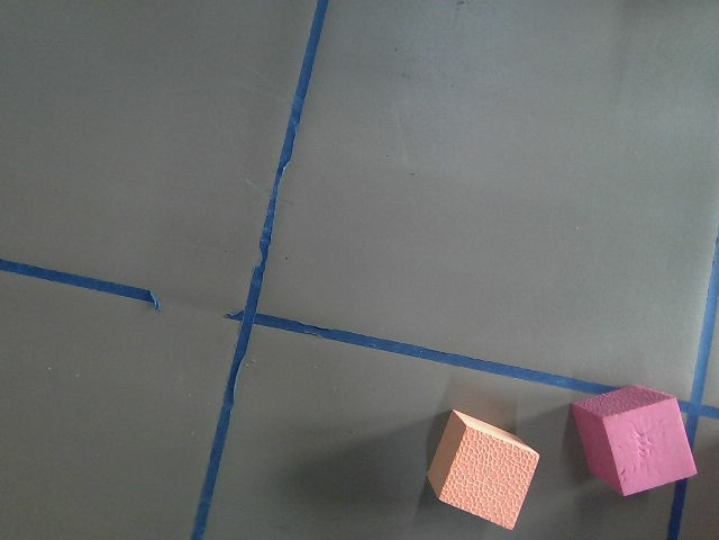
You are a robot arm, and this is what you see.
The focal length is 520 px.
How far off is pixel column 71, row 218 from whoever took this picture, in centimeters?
~46 cm
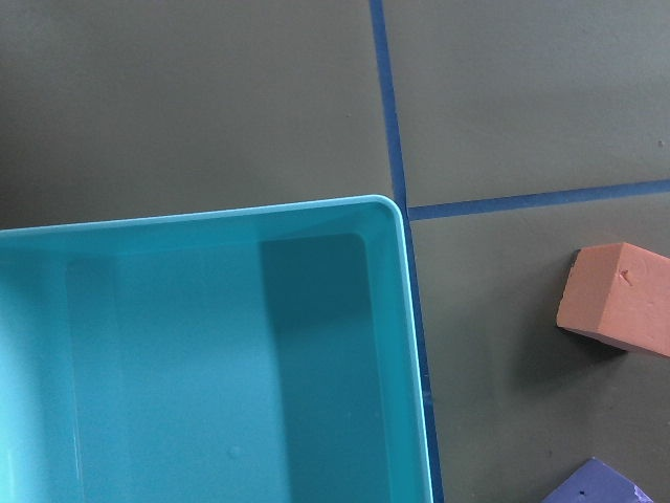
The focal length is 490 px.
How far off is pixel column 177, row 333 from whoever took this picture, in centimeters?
~36 cm
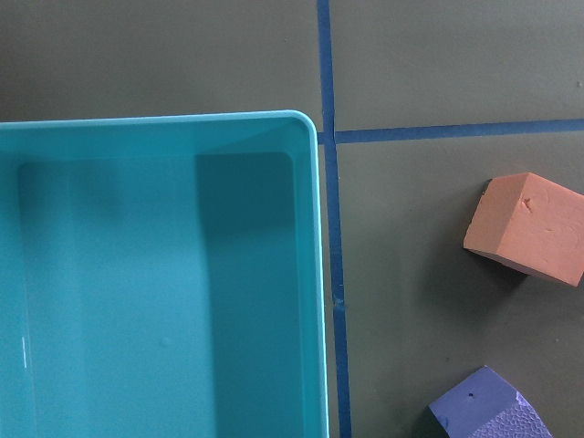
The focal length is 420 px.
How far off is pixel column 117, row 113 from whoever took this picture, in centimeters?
~34 cm
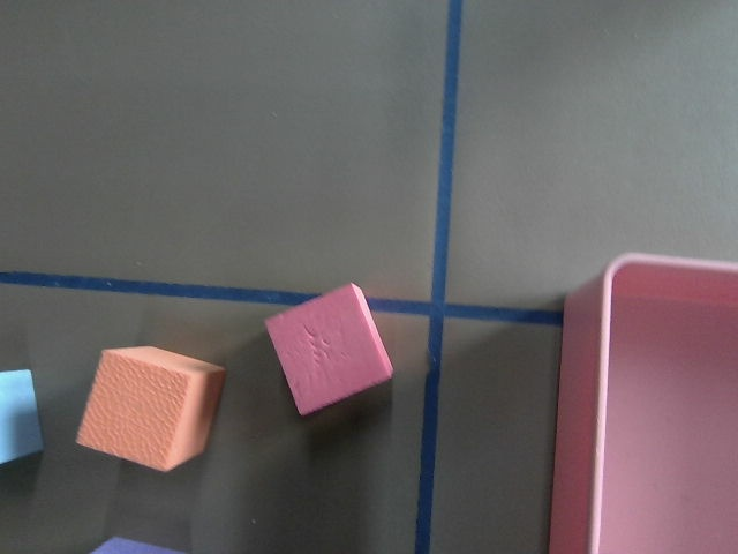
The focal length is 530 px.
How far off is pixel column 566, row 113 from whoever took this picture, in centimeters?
~39 cm
